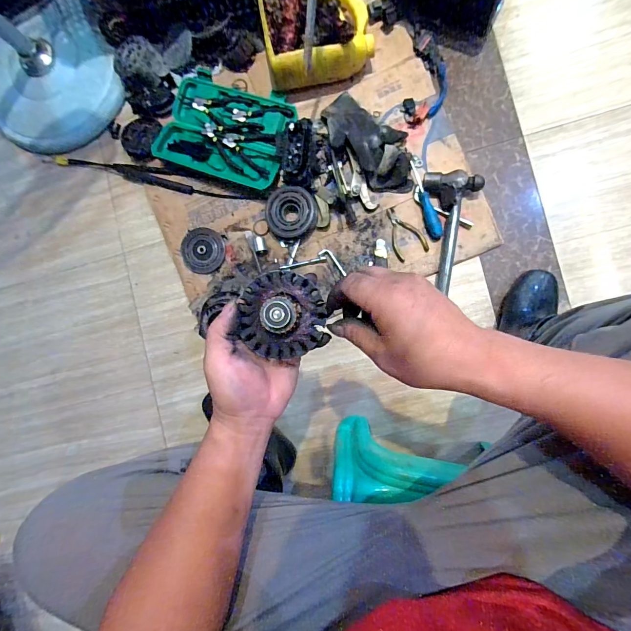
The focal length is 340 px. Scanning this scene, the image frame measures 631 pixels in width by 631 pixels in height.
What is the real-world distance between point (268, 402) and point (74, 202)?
906 millimetres

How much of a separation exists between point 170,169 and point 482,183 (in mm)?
707

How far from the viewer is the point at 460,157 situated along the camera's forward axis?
739 millimetres

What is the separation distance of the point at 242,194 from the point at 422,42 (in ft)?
1.700

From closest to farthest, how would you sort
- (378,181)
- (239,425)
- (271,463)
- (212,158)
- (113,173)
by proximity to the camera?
(239,425) → (271,463) → (378,181) → (212,158) → (113,173)

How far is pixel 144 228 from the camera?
861mm

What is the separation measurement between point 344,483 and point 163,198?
2.483 ft

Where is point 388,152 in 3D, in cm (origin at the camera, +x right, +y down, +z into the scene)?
(15.3, -33.6, 70.6)

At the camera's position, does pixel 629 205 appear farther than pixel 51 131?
No

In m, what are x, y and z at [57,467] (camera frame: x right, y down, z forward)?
(-0.641, 0.382, 0.874)

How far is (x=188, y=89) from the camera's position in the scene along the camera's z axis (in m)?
0.842

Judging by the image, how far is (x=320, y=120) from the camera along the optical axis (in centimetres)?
77.9

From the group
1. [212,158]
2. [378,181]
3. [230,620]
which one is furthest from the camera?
[212,158]

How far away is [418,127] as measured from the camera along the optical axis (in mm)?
750

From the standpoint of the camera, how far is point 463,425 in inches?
28.28

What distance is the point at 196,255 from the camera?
0.814m

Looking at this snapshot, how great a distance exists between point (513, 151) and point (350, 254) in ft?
1.347

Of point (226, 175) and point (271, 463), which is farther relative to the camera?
point (226, 175)

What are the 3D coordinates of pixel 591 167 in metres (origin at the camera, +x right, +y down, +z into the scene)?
(0.580, -0.308, 0.693)

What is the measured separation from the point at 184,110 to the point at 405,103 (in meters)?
0.516

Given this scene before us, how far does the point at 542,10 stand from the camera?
2.372 feet

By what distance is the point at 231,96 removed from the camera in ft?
2.694

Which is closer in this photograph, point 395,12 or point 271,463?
point 271,463
